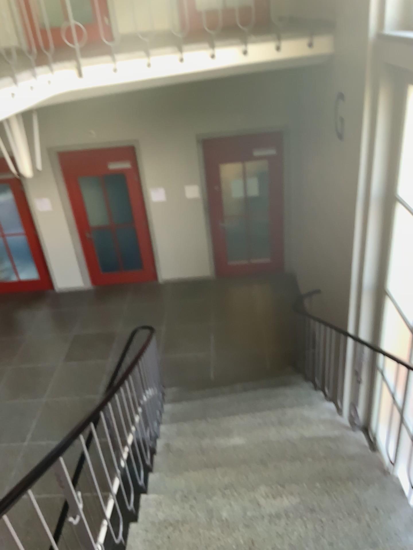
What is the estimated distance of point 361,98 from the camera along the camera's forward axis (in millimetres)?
3633

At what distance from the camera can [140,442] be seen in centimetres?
347

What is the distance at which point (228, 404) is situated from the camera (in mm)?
4590

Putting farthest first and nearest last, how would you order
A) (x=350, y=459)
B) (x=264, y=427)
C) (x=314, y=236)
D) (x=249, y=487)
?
(x=314, y=236), (x=264, y=427), (x=350, y=459), (x=249, y=487)

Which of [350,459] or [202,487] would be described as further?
[350,459]

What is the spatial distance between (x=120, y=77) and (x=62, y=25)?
1.94ft

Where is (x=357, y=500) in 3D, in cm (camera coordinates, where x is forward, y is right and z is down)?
(269, 87, 132)

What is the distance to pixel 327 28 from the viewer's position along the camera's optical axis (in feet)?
13.3

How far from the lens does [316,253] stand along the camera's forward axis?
194 inches

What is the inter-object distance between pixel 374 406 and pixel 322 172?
2367 mm

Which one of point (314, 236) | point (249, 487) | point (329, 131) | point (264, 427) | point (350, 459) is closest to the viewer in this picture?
point (249, 487)

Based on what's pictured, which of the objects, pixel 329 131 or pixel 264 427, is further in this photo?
pixel 329 131

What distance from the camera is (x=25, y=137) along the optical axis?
4.77 m

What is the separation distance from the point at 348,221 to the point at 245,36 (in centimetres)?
185

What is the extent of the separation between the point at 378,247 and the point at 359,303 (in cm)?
57

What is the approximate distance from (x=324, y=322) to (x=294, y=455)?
6.07 feet

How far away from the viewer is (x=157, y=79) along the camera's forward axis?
4.03 m

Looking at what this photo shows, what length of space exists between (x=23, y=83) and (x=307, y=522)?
3.37m

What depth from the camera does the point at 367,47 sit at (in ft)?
10.8

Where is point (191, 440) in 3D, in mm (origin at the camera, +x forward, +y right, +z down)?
(3803, -130, 1371)

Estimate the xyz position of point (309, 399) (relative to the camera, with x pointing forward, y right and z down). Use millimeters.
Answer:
(4539, 1003, 1237)

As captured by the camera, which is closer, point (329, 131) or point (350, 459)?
point (350, 459)

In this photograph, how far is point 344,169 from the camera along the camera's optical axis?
13.4ft
